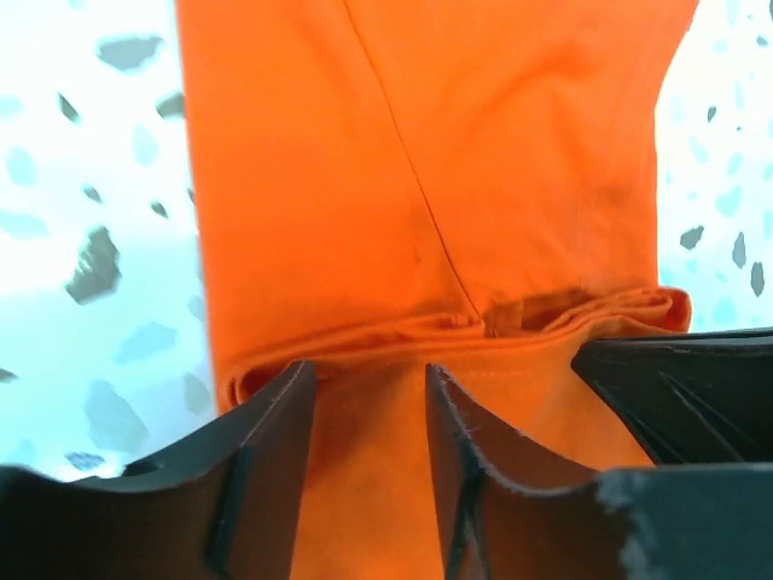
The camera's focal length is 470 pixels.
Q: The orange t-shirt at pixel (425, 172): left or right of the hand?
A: right
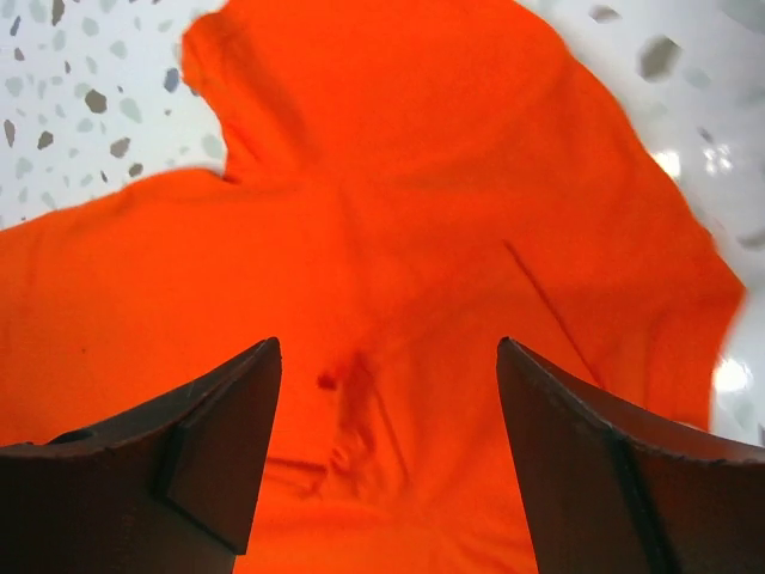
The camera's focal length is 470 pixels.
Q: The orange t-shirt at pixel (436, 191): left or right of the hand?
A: right
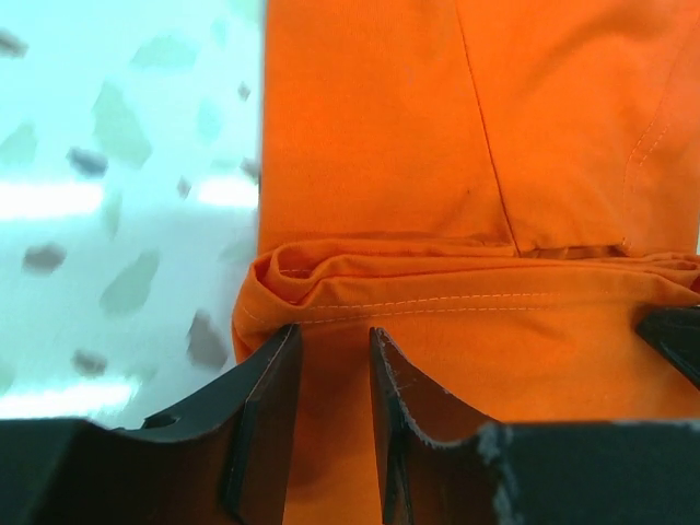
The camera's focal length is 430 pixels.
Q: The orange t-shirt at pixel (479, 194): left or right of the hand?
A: right
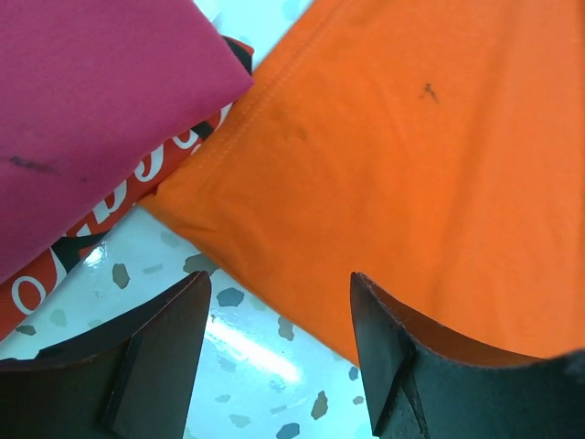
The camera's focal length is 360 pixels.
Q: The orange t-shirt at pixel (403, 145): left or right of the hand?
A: right
